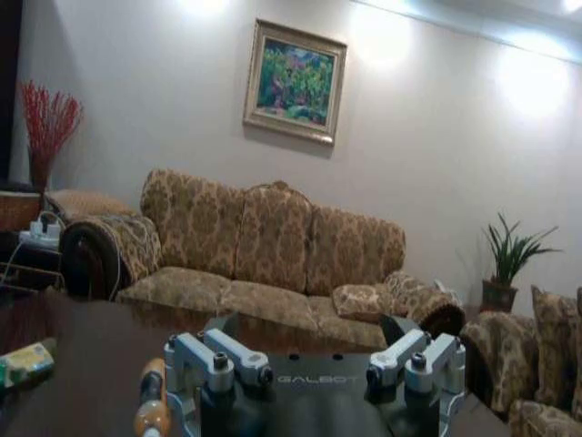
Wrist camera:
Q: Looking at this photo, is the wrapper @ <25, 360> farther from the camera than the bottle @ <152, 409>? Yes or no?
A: yes
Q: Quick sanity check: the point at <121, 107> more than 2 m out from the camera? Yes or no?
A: yes
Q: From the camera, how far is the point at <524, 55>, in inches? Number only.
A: 104.4
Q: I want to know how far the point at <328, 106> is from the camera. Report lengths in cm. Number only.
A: 254.5
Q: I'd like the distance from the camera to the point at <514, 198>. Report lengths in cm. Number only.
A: 270.5
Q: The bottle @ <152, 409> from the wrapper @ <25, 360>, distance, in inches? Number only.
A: 14.1
